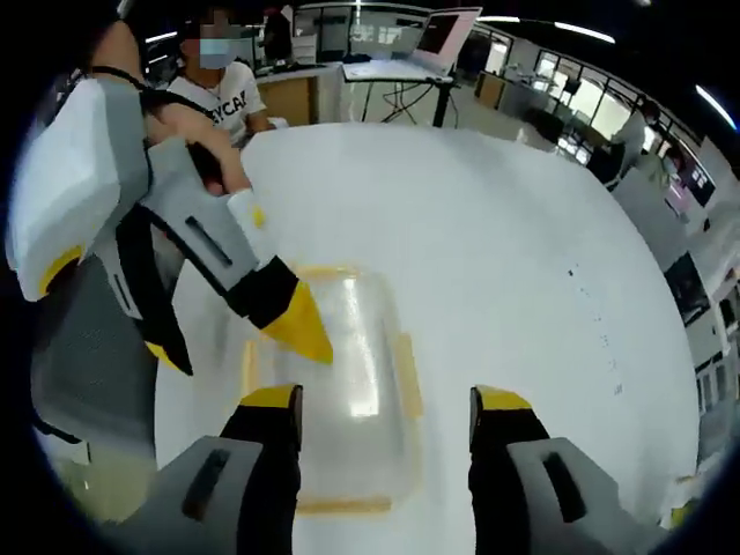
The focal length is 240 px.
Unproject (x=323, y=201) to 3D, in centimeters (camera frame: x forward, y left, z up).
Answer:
(34.4, 8.3, 11.8)

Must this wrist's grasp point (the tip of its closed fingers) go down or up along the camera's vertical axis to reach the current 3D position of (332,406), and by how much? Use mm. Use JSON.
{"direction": "down", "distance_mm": 56}

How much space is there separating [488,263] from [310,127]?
53.2cm

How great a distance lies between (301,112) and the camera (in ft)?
5.578

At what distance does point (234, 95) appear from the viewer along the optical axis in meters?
0.515

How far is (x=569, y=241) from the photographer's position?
0.357 meters

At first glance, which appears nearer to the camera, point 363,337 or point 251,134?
point 363,337

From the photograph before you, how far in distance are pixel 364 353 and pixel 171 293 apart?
27.7cm

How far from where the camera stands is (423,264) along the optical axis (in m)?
0.292

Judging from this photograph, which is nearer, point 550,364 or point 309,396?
point 309,396

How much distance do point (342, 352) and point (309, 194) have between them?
0.817 feet

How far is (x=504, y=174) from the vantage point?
0.456m

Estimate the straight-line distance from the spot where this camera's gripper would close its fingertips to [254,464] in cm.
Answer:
9.3

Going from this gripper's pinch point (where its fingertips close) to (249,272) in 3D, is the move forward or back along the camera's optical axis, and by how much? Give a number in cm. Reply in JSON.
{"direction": "back", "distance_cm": 4.2}

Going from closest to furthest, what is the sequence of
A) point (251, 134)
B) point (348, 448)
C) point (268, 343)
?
point (348, 448)
point (268, 343)
point (251, 134)

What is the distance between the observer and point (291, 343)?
10.4cm

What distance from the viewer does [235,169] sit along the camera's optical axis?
95 millimetres

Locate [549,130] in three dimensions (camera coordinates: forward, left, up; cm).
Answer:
(287.6, -296.3, 263.2)

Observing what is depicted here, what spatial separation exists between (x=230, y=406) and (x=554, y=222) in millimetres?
574

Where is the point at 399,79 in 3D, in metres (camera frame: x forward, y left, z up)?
(0.440, -0.048, 0.486)

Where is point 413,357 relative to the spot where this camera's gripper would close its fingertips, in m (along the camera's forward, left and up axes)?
(0.100, -0.022, -0.019)

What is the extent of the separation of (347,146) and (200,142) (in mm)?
435

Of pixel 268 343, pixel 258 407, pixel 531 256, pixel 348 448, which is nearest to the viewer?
pixel 258 407

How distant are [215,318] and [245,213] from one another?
21.4 centimetres

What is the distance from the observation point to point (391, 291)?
0.875 ft

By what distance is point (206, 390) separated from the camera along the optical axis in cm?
18.5

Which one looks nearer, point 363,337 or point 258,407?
point 258,407
